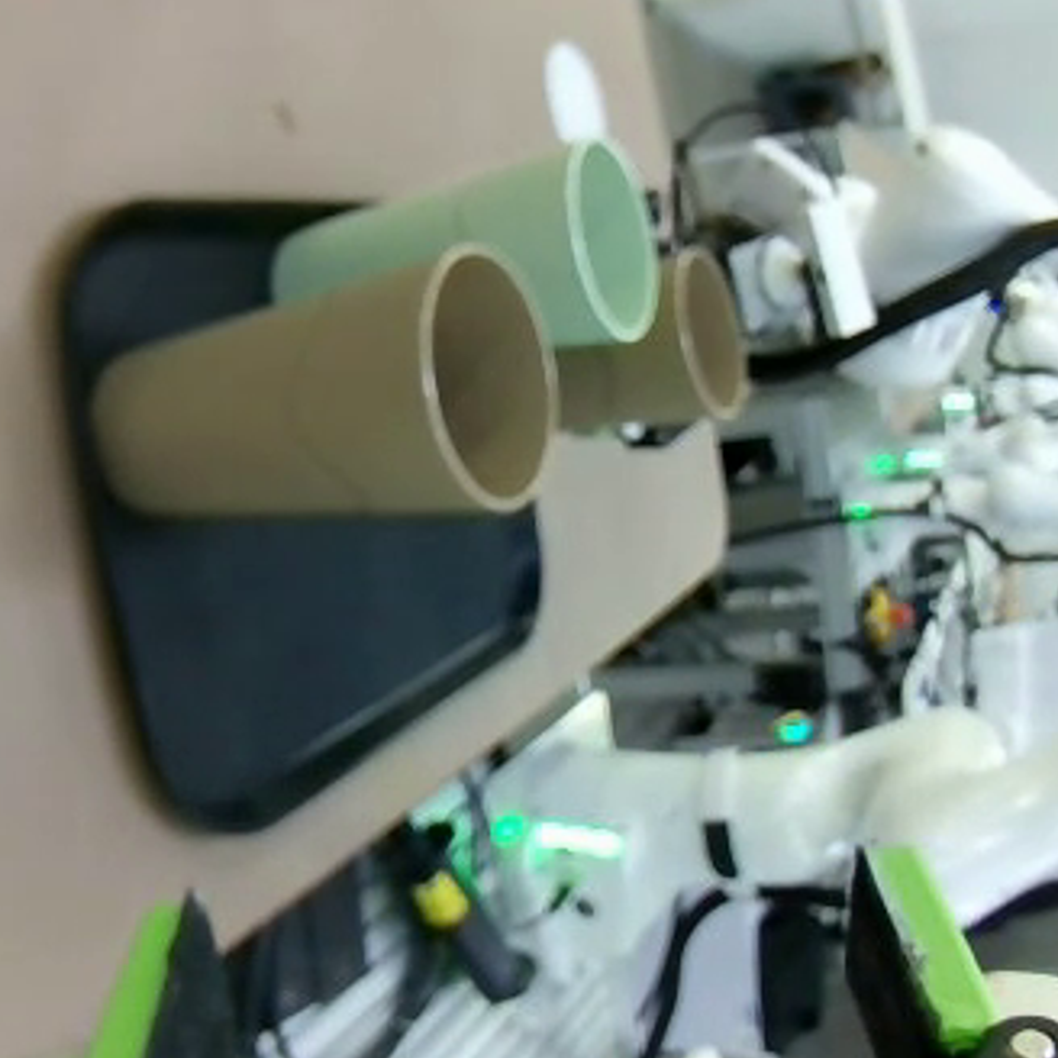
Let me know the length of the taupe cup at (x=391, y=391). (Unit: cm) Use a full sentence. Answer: The real-world length of the taupe cup at (x=391, y=391) comes to approximately 16.8 cm.
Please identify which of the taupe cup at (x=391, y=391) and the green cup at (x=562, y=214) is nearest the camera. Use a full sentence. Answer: Of the taupe cup at (x=391, y=391) and the green cup at (x=562, y=214), nearest the camera position is the taupe cup.
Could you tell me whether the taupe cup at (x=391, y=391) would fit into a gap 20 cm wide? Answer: yes
